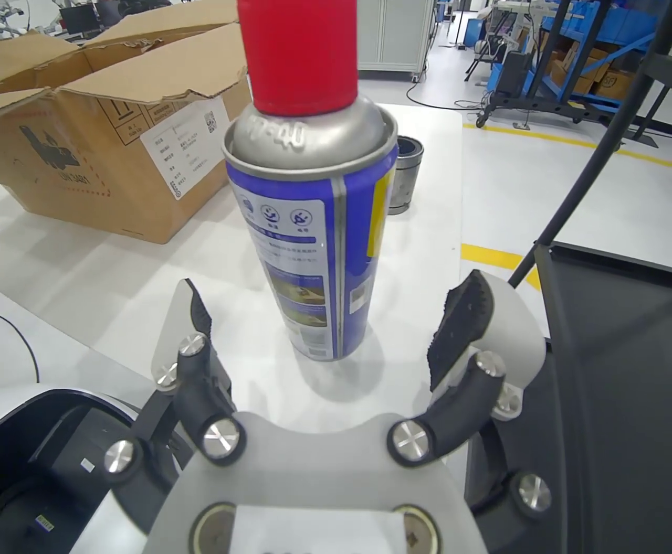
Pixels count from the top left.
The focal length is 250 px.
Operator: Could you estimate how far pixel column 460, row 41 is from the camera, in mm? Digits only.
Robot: 3963
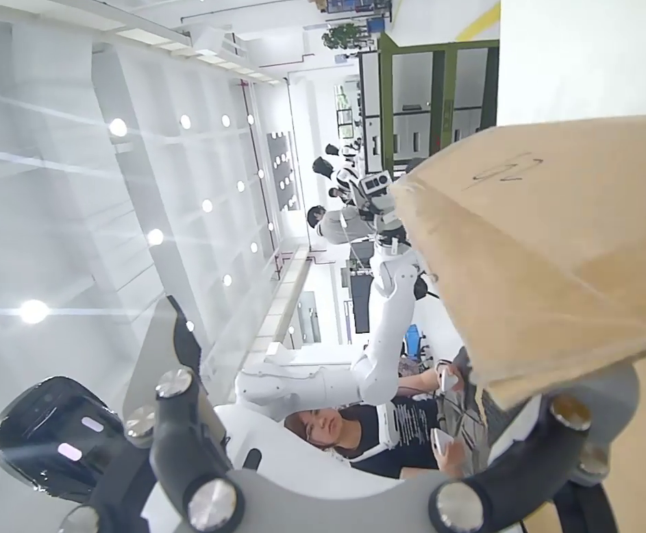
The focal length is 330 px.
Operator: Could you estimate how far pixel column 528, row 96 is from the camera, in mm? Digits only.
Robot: 520
